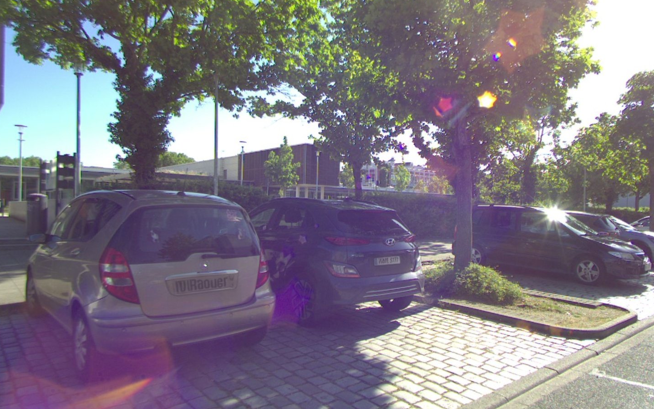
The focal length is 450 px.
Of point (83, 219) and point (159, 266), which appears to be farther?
point (83, 219)

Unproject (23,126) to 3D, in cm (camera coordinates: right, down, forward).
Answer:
(-1625, -403, 2433)

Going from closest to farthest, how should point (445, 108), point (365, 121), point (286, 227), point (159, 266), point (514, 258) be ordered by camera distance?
point (159, 266) < point (286, 227) < point (445, 108) < point (514, 258) < point (365, 121)

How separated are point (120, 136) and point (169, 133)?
4.62 ft

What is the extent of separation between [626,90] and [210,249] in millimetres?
17459

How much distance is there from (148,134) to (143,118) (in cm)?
45

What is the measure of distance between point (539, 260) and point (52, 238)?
939cm

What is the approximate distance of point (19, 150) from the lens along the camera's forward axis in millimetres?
24139

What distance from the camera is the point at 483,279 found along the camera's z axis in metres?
7.28

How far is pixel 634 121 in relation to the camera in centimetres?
1447

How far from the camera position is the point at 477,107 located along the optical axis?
26.5ft

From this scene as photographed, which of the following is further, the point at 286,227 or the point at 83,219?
the point at 286,227

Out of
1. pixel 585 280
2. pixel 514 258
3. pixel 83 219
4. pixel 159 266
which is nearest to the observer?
pixel 159 266

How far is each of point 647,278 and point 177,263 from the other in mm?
10574

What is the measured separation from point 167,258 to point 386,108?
6.29 m

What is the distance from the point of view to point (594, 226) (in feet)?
33.5

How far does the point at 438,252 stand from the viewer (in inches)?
524

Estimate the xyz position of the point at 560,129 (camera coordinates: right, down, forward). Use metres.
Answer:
(17.08, -5.29, 32.90)

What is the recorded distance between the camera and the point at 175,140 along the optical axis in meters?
13.2

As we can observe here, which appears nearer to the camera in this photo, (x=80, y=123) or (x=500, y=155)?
(x=80, y=123)

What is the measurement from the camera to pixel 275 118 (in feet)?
60.6

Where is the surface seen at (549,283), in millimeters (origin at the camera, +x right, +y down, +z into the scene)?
(4410, 1513, 8914)

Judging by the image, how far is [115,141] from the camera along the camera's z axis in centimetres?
1259
